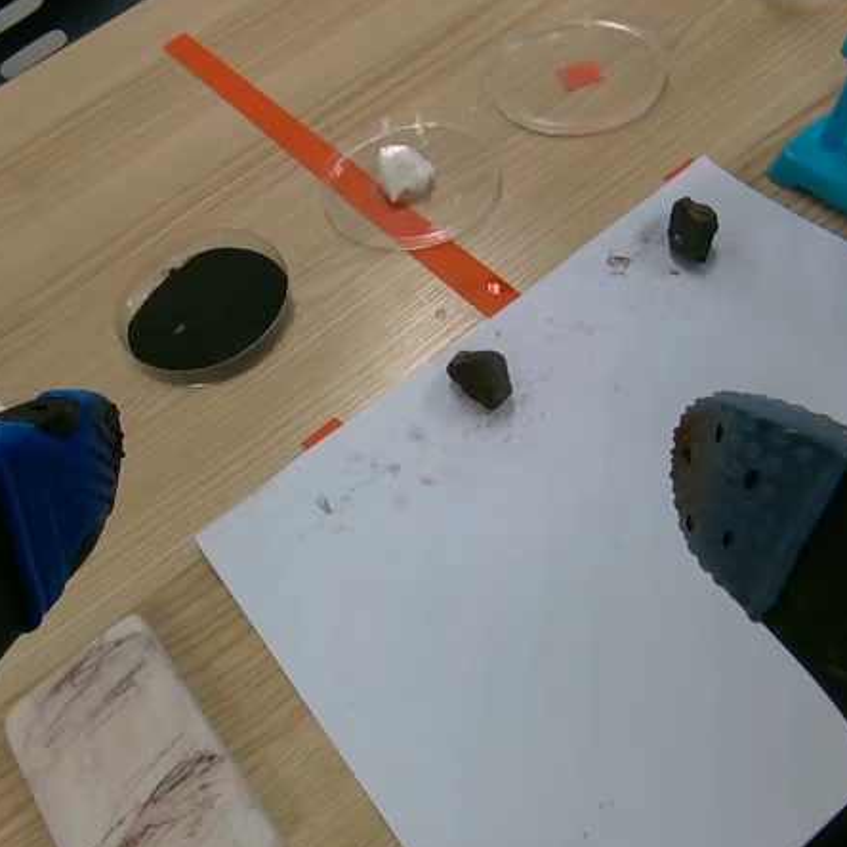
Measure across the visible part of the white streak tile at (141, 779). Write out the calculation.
True size ≈ 6.2 cm
Edges: (52, 836), (214, 733)
Apparent size = sqrt((214 - 52)^2 + (836 - 733)^2) = 192 px
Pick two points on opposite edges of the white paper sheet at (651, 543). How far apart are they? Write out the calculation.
True size ≈ 21.2 cm
Edges: (488, 323), (844, 803)
Apparent size = sqrt((844 - 488)^2 + (803 - 323)^2) = 598 px
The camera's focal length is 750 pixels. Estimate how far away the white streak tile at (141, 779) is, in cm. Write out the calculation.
Depth = focal length * true size / apparent size = 750 * 6.2 / 192 = 24.2 cm
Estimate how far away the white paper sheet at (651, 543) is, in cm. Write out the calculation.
Depth = focal length * true size / apparent size = 750 * 21.2 / 598 = 26.6 cm
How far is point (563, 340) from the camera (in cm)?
32.4
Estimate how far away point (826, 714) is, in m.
0.235
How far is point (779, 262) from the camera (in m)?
0.322
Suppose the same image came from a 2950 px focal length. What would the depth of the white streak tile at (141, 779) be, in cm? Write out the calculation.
Depth = focal length * true size / apparent size = 2950 * 6.2 / 192 = 95.3 cm
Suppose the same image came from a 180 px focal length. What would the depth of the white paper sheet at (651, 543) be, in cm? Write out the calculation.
Depth = focal length * true size / apparent size = 180 * 21.2 / 598 = 6.4 cm
